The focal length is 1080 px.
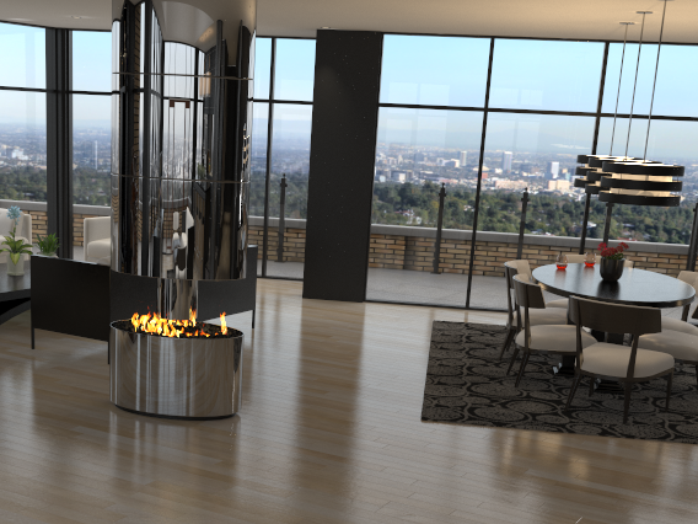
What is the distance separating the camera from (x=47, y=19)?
11.7m

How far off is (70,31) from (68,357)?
19.4 feet

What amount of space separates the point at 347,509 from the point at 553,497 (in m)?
1.16

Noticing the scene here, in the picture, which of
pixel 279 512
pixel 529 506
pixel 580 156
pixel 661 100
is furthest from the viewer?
pixel 661 100

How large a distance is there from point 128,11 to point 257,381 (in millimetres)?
2745

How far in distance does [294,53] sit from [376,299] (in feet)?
10.00

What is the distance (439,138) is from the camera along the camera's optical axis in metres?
11.5

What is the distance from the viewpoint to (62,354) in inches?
328

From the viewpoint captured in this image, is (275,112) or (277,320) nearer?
(277,320)

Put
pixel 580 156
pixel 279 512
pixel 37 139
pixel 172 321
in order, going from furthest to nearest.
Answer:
pixel 37 139 > pixel 580 156 > pixel 172 321 > pixel 279 512

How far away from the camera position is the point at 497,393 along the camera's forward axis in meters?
7.93

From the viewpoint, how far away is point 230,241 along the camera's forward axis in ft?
21.8

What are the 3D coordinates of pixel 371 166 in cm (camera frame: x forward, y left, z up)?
(1148, -22, 96)

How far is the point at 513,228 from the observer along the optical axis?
1151cm

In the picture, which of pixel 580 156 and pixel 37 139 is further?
pixel 37 139

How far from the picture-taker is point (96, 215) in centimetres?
1322

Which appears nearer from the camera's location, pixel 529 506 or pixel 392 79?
pixel 529 506

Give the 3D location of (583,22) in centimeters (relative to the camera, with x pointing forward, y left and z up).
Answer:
(952, -192, 194)

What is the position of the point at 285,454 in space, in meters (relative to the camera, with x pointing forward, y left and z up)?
(6.16, 0.36, -1.10)

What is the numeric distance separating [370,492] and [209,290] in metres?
3.93

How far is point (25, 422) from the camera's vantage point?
21.2 ft

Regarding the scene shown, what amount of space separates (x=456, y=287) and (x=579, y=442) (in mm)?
4904

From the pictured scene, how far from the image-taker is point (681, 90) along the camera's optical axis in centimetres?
1117
